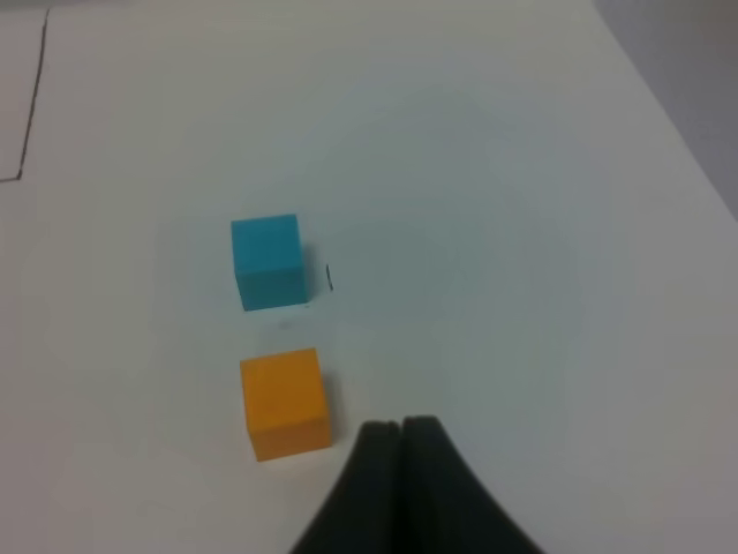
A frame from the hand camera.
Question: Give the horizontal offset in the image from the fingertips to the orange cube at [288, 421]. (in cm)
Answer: About 4.2 centimeters left, I think.

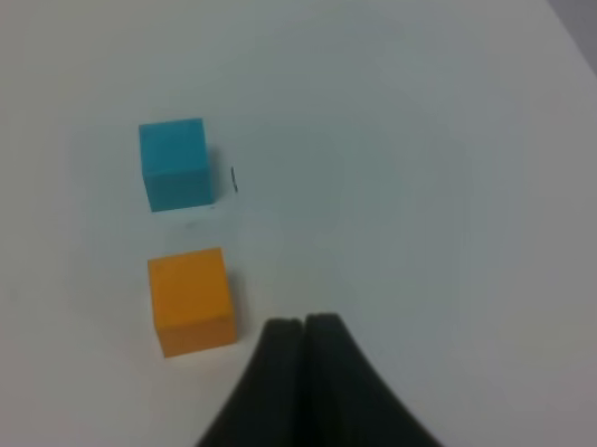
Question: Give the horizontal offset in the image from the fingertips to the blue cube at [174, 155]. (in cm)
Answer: About 6.1 centimeters left, I think.

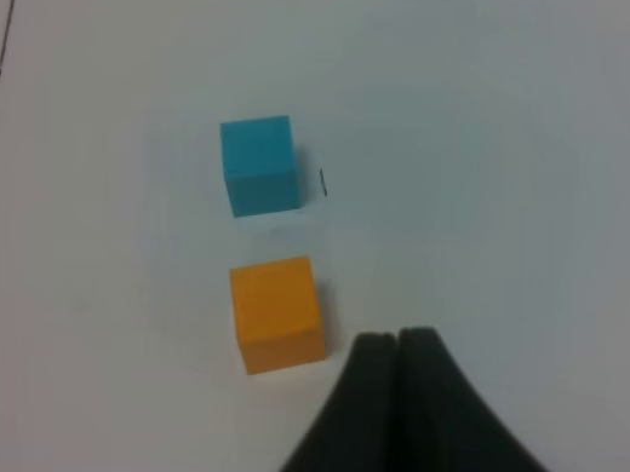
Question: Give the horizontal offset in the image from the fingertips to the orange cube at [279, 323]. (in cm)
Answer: About 4.3 centimeters left, I think.

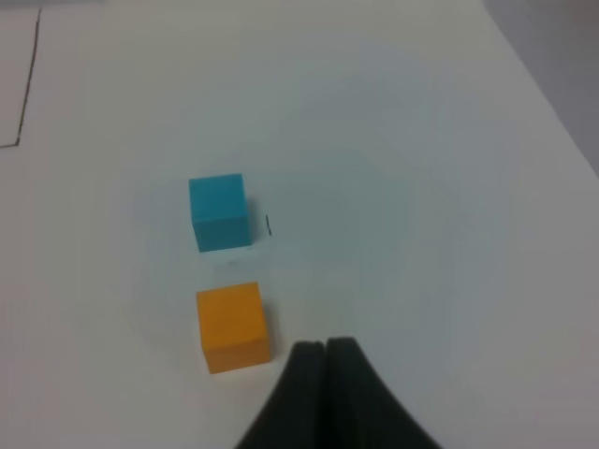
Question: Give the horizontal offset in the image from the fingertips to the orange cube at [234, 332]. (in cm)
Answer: About 4.3 centimeters left, I think.

